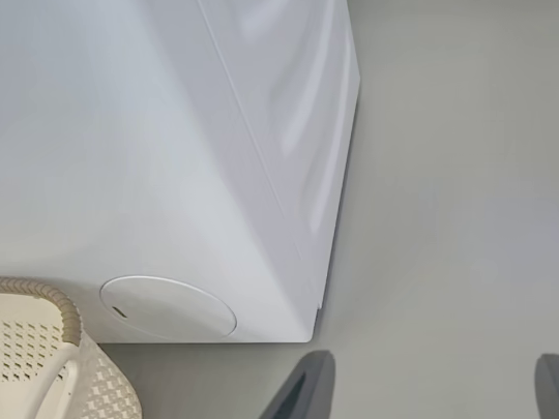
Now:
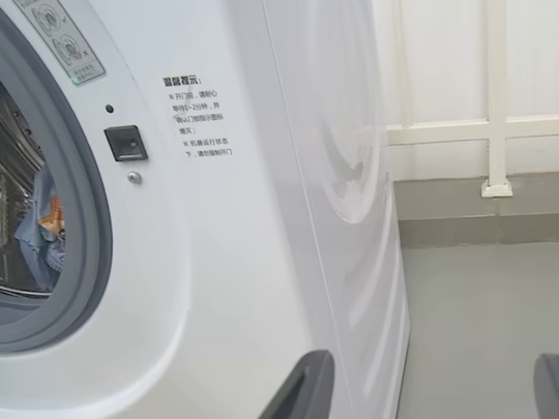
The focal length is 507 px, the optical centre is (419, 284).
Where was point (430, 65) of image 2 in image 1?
out of view
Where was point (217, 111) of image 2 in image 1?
out of view
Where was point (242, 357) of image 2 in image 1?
[55, 83]
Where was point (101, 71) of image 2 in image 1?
out of view
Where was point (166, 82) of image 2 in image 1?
out of view
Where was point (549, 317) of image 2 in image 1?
[532, 64]
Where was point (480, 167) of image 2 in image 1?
out of view
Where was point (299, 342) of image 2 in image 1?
[133, 52]
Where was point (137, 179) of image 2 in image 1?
out of view
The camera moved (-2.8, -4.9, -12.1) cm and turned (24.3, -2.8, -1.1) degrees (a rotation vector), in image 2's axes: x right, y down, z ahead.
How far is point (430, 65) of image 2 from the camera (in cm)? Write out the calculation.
Match in image 1: out of view, so can't triangulate
Depth by eye ≈ 108.9 cm
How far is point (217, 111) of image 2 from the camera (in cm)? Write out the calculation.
Match in image 1: out of view, so can't triangulate
Depth by eye ≈ 29.2 cm
